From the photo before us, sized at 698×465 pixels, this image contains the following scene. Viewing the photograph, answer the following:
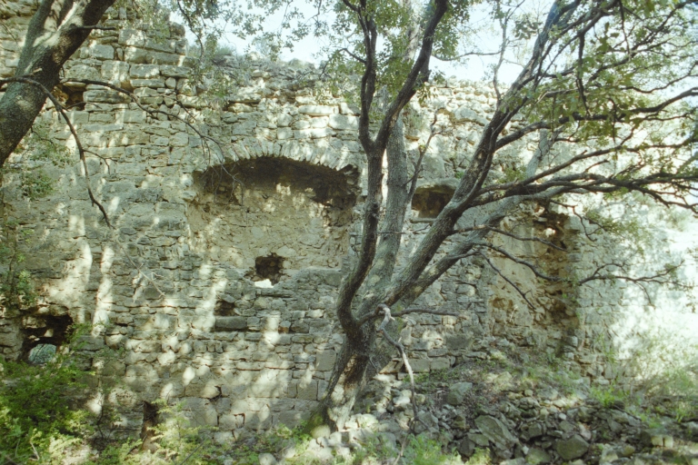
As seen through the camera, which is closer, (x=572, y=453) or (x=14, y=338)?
(x=572, y=453)

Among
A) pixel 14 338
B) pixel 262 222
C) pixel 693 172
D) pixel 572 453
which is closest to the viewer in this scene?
pixel 693 172

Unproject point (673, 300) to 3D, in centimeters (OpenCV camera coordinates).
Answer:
(547, 114, 748)

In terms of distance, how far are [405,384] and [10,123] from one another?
502 cm

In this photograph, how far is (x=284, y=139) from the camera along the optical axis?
21.1 feet

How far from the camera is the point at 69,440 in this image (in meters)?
4.36

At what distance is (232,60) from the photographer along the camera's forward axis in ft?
22.0

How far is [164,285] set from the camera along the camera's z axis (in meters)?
5.80

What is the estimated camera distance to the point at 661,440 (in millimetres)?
4129

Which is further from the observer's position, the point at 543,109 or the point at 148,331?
the point at 148,331

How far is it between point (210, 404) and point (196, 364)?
53cm

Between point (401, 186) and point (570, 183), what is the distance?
188cm

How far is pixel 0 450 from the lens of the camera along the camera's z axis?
3.84m

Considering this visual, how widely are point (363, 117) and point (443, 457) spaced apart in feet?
10.9

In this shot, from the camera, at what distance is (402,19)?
4.85m

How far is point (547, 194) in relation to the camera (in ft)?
15.2

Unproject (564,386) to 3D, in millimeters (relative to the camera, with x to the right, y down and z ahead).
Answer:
(2735, 1952, 5633)

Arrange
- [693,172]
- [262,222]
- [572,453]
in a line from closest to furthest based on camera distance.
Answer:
[693,172] < [572,453] < [262,222]

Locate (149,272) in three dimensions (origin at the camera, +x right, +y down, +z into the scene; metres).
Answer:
(-2.59, 0.51, 5.78)

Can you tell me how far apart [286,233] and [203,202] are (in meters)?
1.33

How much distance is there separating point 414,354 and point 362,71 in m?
3.88

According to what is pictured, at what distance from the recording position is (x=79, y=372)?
193 inches

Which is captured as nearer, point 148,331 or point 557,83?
point 557,83
